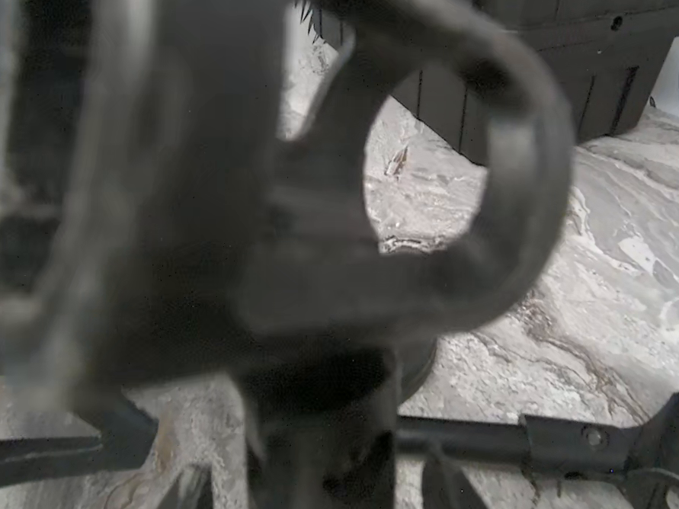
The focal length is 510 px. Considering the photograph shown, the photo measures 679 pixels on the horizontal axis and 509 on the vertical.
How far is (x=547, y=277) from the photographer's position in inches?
13.30

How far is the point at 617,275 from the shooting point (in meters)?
0.341

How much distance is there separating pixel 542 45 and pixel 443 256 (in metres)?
0.372

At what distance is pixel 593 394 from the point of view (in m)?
0.275

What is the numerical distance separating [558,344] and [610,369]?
0.027 meters

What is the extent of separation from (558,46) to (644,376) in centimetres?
22.6

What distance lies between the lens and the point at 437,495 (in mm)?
89

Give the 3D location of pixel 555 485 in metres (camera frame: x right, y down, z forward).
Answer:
(0.095, 0.094, 0.240)

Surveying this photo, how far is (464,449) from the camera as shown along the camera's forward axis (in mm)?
236

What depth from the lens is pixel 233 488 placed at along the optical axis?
23.4cm

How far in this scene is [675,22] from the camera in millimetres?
409

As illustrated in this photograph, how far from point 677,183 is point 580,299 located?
0.182 m

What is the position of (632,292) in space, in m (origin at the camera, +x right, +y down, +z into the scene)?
(0.183, 0.020, 0.330)

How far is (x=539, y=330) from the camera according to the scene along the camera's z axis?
0.305 m

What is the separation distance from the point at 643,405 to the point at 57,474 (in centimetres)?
26.3

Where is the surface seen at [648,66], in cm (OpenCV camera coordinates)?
(26.7, -15.3, 43.8)

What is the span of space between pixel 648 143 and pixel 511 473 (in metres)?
0.362

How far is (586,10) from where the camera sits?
37.3 centimetres
